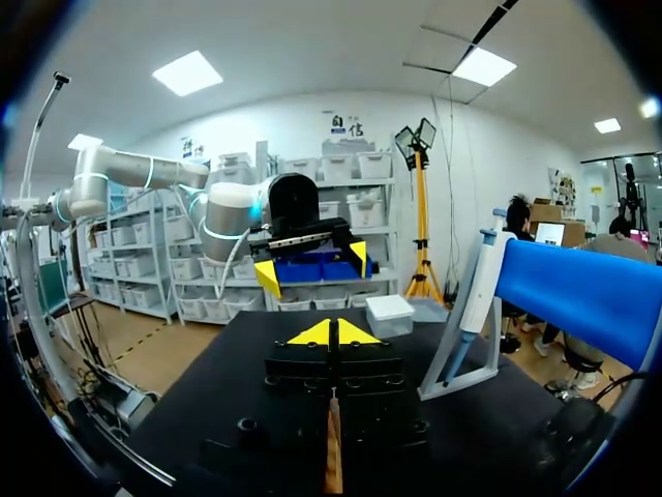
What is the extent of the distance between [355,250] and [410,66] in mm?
2439

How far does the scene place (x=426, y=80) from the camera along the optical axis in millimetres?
1854

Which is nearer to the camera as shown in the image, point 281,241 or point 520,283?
point 520,283

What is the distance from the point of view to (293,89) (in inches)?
82.71

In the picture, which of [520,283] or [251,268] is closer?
[520,283]

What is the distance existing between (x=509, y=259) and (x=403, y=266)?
2.265 meters

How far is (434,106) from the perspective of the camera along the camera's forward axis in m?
2.227

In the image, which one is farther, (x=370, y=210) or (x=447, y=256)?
(x=447, y=256)

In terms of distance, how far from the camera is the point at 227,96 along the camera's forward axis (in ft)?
6.428

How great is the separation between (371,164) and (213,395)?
6.120ft

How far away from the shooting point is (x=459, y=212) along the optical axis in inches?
92.42

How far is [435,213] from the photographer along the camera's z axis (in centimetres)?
234.7

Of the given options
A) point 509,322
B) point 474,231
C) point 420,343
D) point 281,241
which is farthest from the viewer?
point 474,231

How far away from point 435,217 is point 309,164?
1539 millimetres

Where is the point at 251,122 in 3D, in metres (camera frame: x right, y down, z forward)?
(-1.019, -1.451, 2.241)

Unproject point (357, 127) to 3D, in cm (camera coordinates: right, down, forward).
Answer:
(25.1, -131.1, 226.7)

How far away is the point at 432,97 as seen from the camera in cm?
221.6

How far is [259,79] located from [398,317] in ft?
8.253

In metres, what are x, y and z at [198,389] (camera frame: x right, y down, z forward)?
(-0.266, 0.286, 0.286)

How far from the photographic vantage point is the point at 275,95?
217.8cm

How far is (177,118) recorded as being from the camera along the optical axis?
205.0 centimetres

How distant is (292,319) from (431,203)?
221.8 centimetres

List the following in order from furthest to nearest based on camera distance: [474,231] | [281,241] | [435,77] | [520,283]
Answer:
[474,231] → [435,77] → [281,241] → [520,283]
